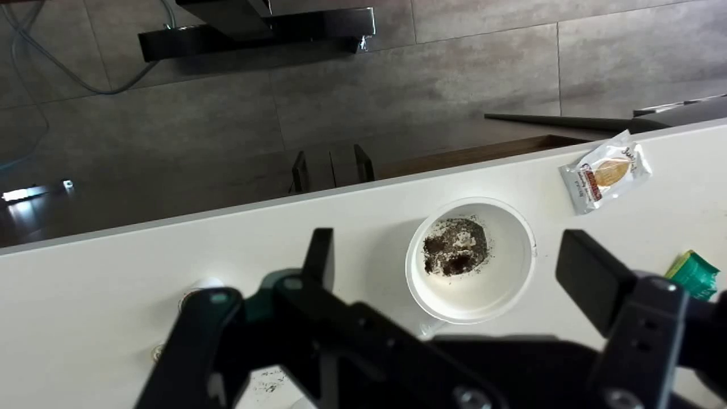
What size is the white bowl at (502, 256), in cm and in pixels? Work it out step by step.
Physical span ≈ 15.1 cm
Edges: (449, 322), (491, 198)
Apparent span = sqrt((491 - 449)^2 + (322 - 198)^2) = 131 px
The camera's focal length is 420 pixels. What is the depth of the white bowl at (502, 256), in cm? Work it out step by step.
Depth = focal length * physical span / apparent span = 420 * 15.1 / 131 = 48.4 cm
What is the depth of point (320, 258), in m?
0.132
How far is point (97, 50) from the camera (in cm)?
120.7
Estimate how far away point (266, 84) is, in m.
1.302
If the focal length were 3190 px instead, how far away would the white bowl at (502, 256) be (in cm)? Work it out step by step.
Depth = focal length * physical span / apparent span = 3190 * 15.1 / 131 = 367.7 cm
